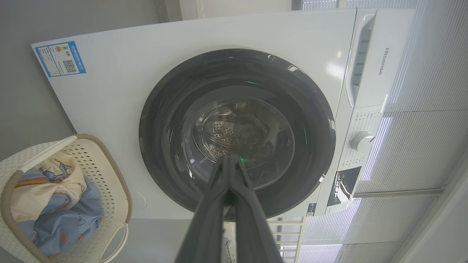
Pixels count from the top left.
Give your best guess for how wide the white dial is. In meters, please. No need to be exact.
About 0.05 meters
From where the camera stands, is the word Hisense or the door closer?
The word Hisense
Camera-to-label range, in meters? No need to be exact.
About 0.38 meters
